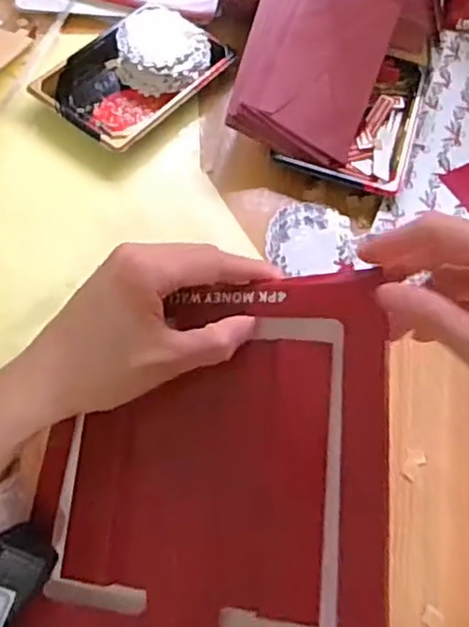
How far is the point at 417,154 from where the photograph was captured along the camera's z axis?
0.546 meters

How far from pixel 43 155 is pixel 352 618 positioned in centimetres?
39.6

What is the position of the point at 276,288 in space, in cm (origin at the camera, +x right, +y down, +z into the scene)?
(2.2, -1.7, 36.1)

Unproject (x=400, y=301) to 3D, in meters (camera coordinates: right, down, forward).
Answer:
(0.078, -0.009, 0.313)

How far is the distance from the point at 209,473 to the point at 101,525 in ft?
0.215

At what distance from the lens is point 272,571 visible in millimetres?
344

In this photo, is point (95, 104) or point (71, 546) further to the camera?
point (95, 104)

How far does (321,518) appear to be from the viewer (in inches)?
13.28

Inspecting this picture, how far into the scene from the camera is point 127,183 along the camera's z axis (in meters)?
0.525

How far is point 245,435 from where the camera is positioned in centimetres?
36.5

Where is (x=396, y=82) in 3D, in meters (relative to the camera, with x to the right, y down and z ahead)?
(0.154, -0.221, 0.590)

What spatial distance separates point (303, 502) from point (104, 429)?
0.120 m

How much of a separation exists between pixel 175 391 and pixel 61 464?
0.077 metres

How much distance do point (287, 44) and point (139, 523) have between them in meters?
0.383

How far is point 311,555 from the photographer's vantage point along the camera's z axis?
33.6cm

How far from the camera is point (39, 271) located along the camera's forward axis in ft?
1.629

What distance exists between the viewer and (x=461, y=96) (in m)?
0.582

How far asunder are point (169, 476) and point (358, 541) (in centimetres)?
10.5

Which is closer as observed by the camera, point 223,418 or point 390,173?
point 223,418

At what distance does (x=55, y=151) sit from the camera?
0.531 metres

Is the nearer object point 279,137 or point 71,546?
point 71,546
